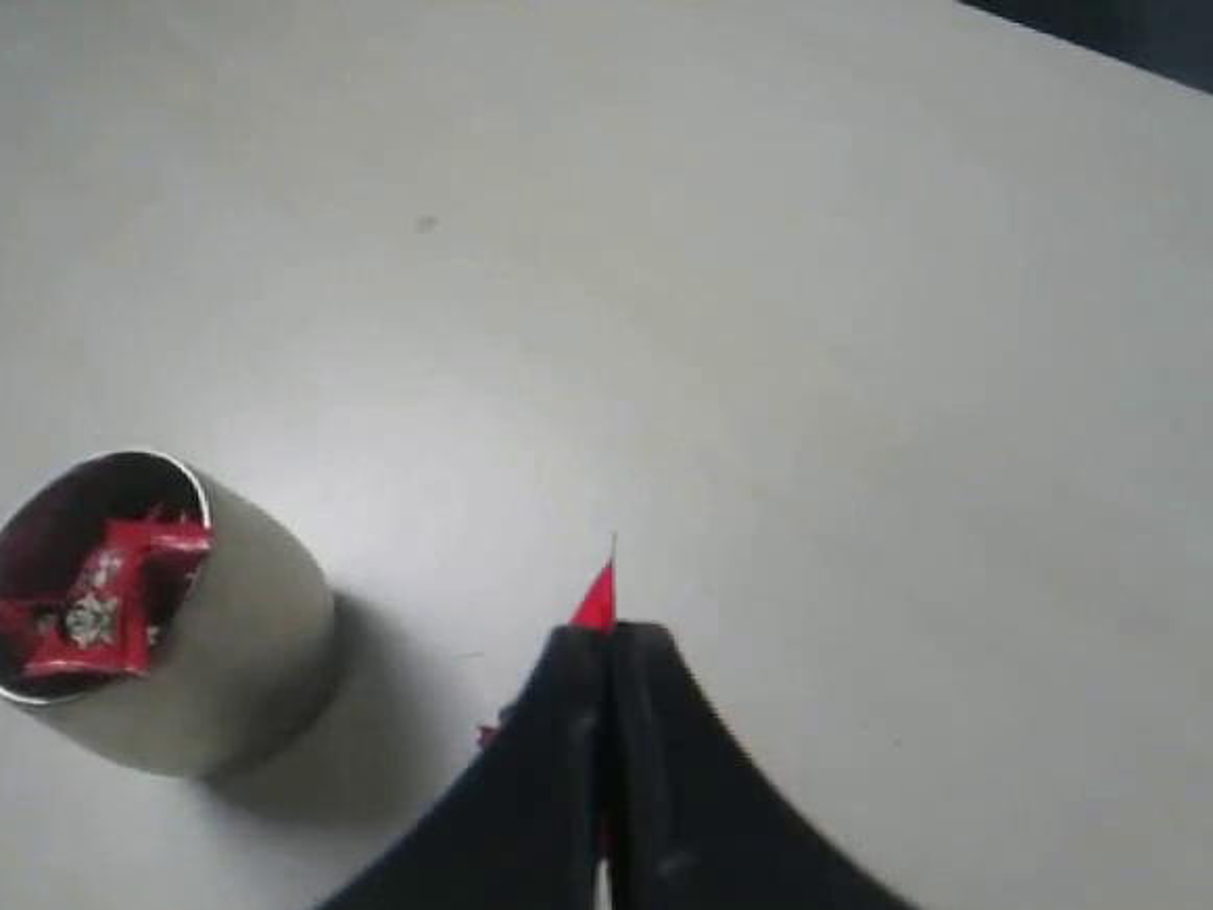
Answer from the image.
> Check whether the small steel cup measures more than 19 cm from side to side. Yes or no?
no
